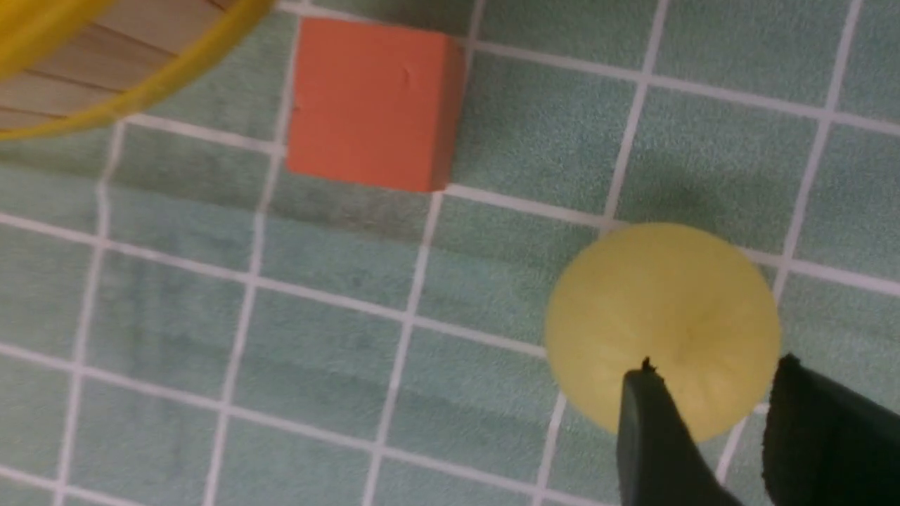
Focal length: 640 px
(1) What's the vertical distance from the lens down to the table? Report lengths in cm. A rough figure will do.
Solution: 18
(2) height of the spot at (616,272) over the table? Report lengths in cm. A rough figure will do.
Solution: 3
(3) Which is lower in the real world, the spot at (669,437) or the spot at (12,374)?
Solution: spot at (12,374)
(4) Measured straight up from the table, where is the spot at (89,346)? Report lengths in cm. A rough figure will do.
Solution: 0
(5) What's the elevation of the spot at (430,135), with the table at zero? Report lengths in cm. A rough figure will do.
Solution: 3
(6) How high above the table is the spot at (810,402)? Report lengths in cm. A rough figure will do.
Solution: 8
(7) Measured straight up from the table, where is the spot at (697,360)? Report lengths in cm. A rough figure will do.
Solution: 4
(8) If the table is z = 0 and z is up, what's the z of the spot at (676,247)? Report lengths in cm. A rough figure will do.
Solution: 3
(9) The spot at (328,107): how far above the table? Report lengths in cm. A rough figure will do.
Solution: 4
